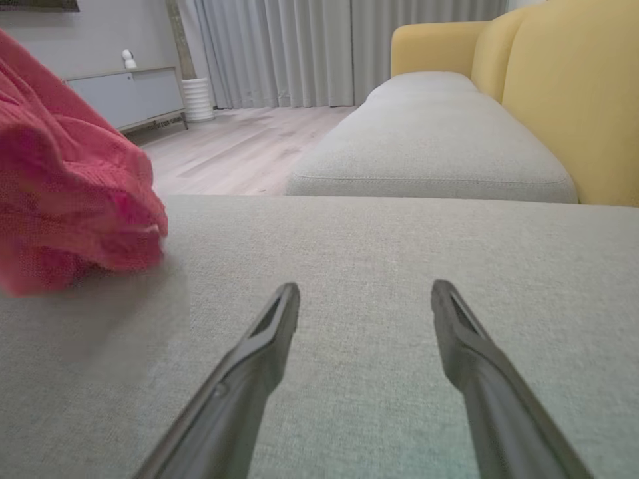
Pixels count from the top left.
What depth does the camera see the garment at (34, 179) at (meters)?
about 0.22 m
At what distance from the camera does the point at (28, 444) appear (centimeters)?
about 17 cm
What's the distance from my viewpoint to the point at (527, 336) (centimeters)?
about 18 cm
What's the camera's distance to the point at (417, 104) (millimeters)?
about 1060 mm
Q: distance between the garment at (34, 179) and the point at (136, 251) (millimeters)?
about 82 mm
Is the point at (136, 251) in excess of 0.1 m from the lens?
yes
